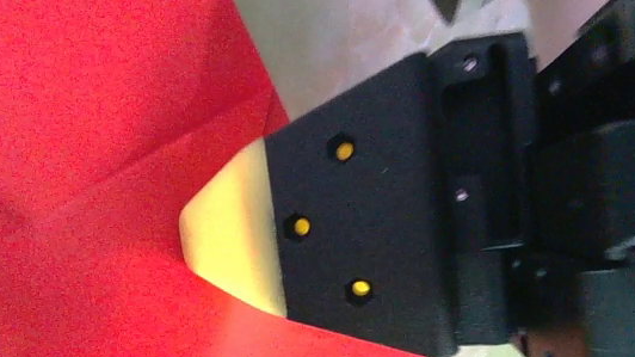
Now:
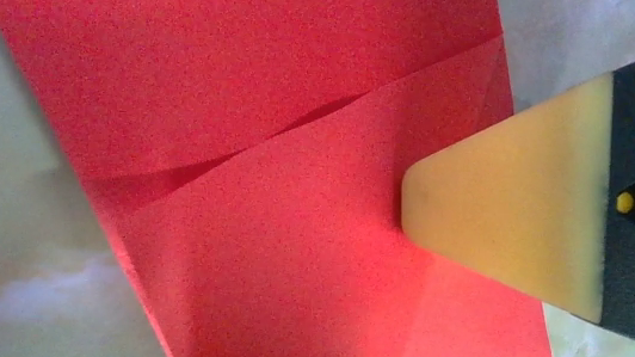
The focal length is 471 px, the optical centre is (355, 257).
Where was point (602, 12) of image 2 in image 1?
hidden
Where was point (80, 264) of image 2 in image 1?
out of view
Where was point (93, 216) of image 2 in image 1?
out of view
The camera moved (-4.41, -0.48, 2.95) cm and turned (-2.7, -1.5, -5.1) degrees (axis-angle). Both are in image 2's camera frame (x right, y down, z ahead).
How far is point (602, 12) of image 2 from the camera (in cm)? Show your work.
Match in image 1: hidden, so can't triangulate
Estimated depth ≈ 14.3 cm
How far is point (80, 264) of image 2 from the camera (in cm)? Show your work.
Match in image 1: out of view, so can't triangulate
Estimated depth ≈ 6.0 cm
